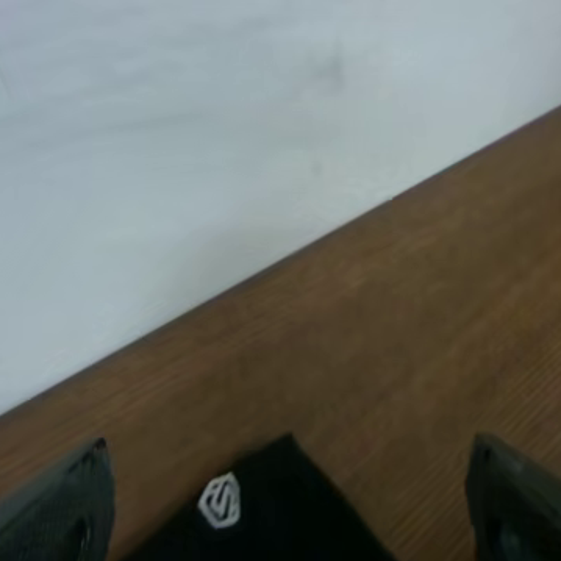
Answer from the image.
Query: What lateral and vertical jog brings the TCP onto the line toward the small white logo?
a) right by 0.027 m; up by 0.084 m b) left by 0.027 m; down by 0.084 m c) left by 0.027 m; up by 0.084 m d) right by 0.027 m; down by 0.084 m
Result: b
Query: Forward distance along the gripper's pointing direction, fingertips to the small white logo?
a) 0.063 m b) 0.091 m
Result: a
